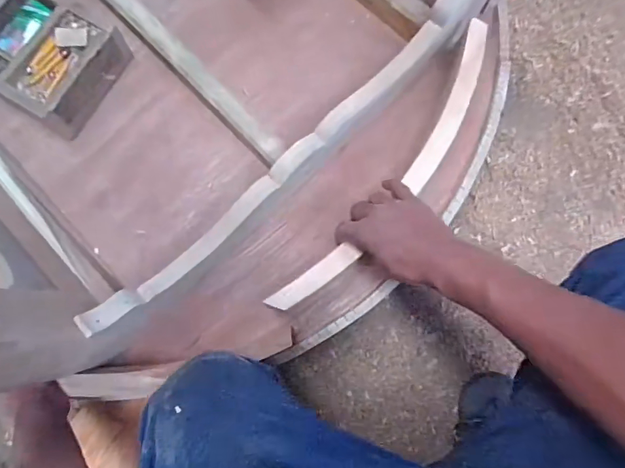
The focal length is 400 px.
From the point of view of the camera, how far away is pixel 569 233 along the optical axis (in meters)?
0.709

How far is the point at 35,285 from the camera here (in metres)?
0.539

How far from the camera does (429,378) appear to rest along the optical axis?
661 millimetres

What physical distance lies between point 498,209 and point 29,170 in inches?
30.91

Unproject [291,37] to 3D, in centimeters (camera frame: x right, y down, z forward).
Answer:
(-3.9, -33.0, 68.1)

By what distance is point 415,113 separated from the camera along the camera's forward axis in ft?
2.156

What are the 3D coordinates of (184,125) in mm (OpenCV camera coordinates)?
(-211, -176, 642)

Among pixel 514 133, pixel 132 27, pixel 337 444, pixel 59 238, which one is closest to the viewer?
pixel 337 444

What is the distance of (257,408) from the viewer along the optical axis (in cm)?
36.5

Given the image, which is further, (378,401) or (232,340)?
(378,401)

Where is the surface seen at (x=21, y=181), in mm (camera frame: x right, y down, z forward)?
(-441, -79, 569)

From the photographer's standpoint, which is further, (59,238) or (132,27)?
(132,27)

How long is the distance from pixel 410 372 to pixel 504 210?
12.75 inches

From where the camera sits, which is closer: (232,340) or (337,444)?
(337,444)

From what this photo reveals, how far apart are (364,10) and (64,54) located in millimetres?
482

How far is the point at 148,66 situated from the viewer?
0.656 meters

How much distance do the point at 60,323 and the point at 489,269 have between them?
1.503ft

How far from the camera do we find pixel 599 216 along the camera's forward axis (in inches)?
28.01

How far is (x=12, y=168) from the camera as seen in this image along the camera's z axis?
1.871 ft

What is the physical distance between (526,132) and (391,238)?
1.468 feet

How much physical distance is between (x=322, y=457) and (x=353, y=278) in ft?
0.907

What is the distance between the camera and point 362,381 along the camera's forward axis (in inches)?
25.70

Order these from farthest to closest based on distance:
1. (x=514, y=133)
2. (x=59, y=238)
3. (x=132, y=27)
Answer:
1. (x=514, y=133)
2. (x=132, y=27)
3. (x=59, y=238)
